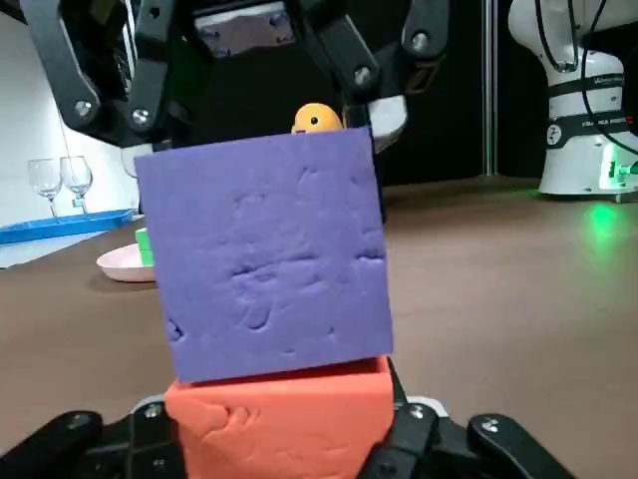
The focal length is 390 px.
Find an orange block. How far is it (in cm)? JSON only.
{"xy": [280, 424], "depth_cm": 9.7}
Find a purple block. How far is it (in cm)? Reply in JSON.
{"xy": [264, 259], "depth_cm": 9.0}
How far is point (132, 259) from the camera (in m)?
0.512
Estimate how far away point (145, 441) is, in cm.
9.2
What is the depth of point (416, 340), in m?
0.251
